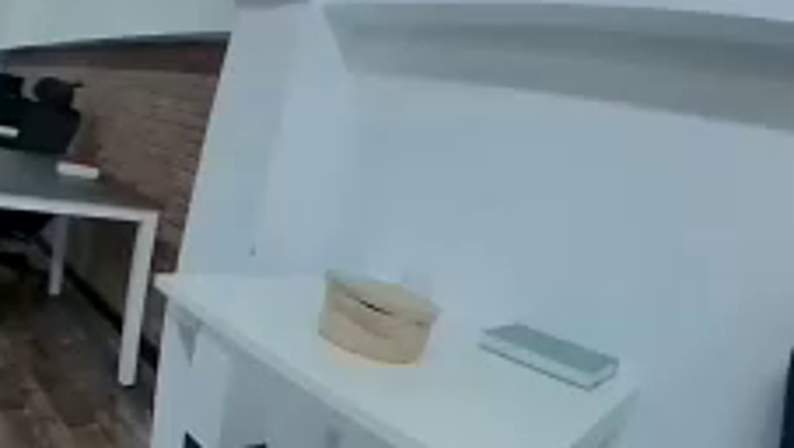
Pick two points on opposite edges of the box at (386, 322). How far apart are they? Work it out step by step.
True size ≈ 18.2 cm
Edges: (323, 311), (430, 331)
Size in the image = √((430 − 323)² + (331 − 311)²) = 109 px
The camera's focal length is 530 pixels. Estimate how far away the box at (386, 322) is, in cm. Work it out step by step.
Depth = focal length × true size / size in the image = 530 × 18.2 / 109 = 88.5 cm
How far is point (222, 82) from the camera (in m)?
1.62
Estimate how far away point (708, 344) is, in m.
0.98
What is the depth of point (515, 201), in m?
1.23
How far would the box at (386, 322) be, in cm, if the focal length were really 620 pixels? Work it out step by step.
Depth = focal length × true size / size in the image = 620 × 18.2 / 109 = 103.5 cm
